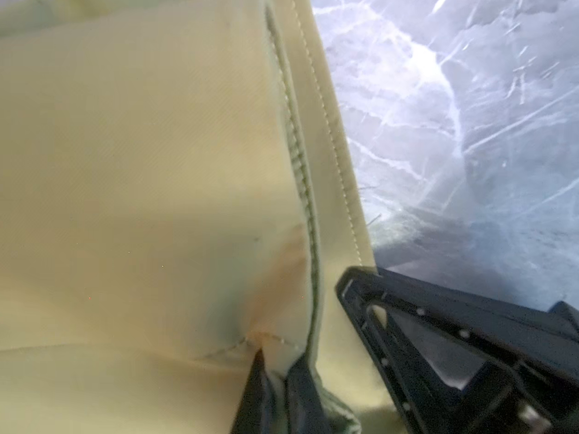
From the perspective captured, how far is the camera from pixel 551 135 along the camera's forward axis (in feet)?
0.49

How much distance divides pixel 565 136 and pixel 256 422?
180mm

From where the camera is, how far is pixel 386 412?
0.16m

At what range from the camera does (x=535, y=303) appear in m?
0.16

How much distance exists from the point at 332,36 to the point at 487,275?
5.14 inches

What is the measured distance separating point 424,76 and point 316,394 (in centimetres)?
13.0

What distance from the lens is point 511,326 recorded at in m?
0.11

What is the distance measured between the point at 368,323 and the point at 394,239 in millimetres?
39

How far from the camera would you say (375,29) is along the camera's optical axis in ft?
0.44

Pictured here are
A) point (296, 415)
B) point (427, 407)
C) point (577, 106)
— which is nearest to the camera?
point (296, 415)

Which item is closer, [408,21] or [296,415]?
[296,415]

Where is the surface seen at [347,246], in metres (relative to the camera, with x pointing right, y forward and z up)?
(0.026, 0.146, -0.012)

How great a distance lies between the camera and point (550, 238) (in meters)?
0.16

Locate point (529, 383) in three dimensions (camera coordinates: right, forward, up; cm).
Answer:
(7.0, 9.8, -4.5)

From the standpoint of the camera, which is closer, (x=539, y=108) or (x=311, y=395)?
(x=311, y=395)

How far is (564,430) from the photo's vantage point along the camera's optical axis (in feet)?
0.30

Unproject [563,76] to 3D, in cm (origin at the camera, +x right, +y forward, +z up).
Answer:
(13.0, 14.6, 6.3)

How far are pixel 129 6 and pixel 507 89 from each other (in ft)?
0.57

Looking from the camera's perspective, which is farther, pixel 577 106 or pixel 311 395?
pixel 577 106

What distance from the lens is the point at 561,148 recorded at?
0.15 metres

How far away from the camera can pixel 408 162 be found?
146 mm

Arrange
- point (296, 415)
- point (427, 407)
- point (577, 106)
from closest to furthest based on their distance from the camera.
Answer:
point (296, 415) → point (427, 407) → point (577, 106)

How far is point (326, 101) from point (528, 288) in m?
0.13
